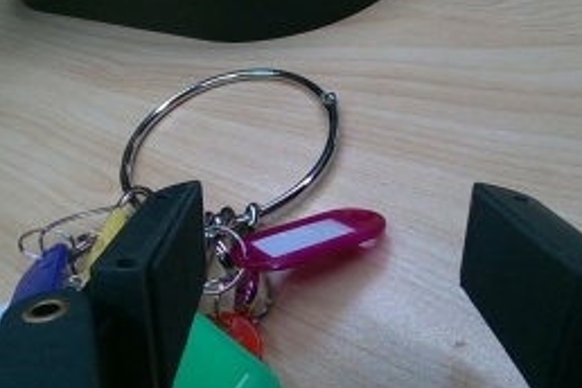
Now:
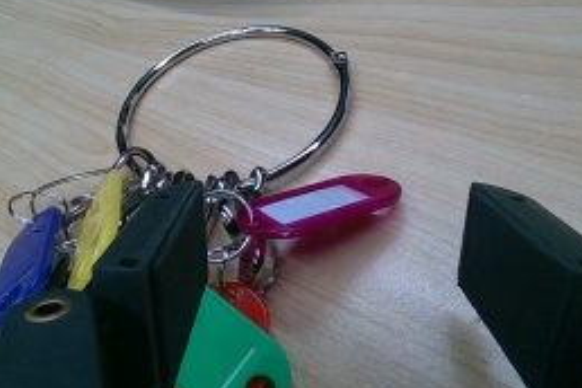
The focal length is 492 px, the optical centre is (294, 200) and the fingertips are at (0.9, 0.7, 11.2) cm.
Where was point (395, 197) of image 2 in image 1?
[381, 229]
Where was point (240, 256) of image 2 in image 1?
[234, 287]
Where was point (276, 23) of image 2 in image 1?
[270, 66]
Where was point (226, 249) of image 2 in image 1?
[222, 281]
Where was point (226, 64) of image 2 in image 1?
[224, 105]
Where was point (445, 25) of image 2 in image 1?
[428, 66]
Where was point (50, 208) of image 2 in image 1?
[58, 244]
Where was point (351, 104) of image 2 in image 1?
[340, 142]
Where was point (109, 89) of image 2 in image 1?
[114, 130]
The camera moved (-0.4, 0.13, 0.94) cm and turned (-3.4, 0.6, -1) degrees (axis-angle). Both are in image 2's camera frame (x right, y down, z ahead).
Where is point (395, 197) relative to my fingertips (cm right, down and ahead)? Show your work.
Same point in image 1: (381, 229)
Lens distortion: small
Without the rotation = (381, 229) rotated by (3.4, -0.6, 1) degrees = (375, 201)
Shift in x = 375 - 395 = -20 px
Pixels from centre = 375 - 294 = 81 px
Depth = (focal length × move right - pixels from centre × move ahead) / shift = (492 × (-0.4) - 81 × 0.94) / (-20) = (-196.8 - 76.14) / (-20) = -272.94 / (-20) = 13.6 cm
Right of the camera = (x - centre x) × depth / focal length = (395 - 294) × 13.6 / 492 = 2.8 cm
Down from the camera = (y - centre y) × depth / focal length = (197 - 200) × 13.6 / 492 = -0.1 cm
Offset = (right, down, depth) - fingertips = (2.8, -0.1, 13.6) - (0.9, 0.7, 11.2) = (1.9, -0.8, 2.4) cm
Between the fingers? no
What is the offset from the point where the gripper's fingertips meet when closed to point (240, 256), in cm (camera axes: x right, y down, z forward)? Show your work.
Same point in image 1: (234, 287)
Lens distortion: small
Without the rotation = (234, 287) rotated by (3.4, -0.6, 1) degrees = (228, 256)
Shift in x = 228 - 240 = -12 px
Pixels from centre = 228 - 294 = -66 px
Depth = (focal length × move right - pixels from centre × move ahead) / shift = (492 × (-0.4) - (-66) × 0.94) / (-12) = (-196.8 - (-62.04)) / (-12) = -134.76 / (-12) = 11.2 cm
Right of the camera = (x - centre x) × depth / focal length = (240 - 294) × 11.2 / 492 = -1.2 cm
Down from the camera = (y - centre y) × depth / focal length = (256 - 200) × 11.2 / 492 = 1.3 cm
Offset = (right, down, depth) - fingertips = (-1.2, 1.3, 11.2) - (0.9, 0.7, 11.2) = (-2.1, 0.6, 0.0) cm
Between the fingers? maybe
